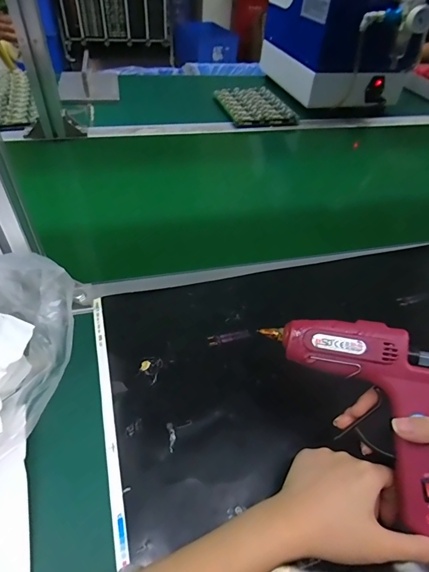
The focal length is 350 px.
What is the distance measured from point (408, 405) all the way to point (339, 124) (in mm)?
776

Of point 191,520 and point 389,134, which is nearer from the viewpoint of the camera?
point 191,520

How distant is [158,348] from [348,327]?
19.3 centimetres

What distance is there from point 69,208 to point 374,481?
77.4cm

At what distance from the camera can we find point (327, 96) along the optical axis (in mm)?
799

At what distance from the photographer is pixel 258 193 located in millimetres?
1033

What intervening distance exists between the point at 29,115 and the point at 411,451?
0.825m

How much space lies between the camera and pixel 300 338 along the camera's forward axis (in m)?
0.301

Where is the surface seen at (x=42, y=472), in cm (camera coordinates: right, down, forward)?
(-14.0, 15.2, 28.9)

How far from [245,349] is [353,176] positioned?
83.6cm

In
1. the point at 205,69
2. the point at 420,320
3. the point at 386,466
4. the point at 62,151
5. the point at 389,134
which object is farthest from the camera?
the point at 205,69

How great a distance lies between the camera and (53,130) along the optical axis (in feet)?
2.184

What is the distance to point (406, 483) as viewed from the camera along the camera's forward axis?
26.3 centimetres

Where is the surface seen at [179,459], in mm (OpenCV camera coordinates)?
(-31, 150, 307)

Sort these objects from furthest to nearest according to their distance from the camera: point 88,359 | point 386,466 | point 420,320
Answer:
point 420,320 → point 88,359 → point 386,466

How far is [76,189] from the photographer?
2.562 feet

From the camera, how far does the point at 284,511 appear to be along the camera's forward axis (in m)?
0.243

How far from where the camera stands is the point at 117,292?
1.394 ft

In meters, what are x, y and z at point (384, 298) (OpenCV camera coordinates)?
(0.220, 0.016, 0.459)

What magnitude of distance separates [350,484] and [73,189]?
29.60 inches

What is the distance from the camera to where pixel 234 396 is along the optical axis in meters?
0.350

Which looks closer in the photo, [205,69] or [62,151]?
[62,151]

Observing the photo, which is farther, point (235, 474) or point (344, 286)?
point (344, 286)
